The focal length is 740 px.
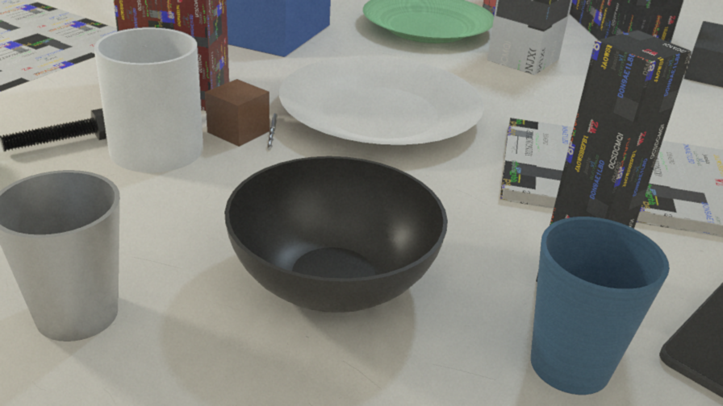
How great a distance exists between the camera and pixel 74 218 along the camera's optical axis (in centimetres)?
48.6

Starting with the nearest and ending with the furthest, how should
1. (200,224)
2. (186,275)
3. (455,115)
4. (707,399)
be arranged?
(707,399) → (186,275) → (200,224) → (455,115)

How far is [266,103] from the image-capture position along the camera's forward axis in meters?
0.705

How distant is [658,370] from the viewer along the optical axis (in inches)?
18.98

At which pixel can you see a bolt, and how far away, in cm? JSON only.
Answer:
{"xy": [56, 132], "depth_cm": 66.6}

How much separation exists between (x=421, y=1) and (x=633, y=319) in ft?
2.386

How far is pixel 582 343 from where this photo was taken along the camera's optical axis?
16.94 inches

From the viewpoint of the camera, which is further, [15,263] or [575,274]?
[575,274]

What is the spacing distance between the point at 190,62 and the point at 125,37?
78 millimetres

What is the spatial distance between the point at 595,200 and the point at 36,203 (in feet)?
1.181

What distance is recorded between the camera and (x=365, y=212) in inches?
22.71

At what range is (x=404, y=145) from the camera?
2.355 ft

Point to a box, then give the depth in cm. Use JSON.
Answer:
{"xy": [620, 126], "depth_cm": 45.1}

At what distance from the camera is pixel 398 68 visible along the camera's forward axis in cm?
83.6

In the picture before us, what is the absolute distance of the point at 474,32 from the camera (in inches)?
37.71

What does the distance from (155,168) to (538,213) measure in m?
0.334

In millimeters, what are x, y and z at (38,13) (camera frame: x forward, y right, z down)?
(956, -418, -246)

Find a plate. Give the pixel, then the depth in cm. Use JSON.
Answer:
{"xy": [429, 18], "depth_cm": 102.1}

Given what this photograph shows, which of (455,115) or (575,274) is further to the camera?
(455,115)

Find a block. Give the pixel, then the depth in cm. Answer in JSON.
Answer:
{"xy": [237, 112], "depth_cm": 67.6}

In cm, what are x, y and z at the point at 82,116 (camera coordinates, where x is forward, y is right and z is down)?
(72.7, -27.4, -8.5)
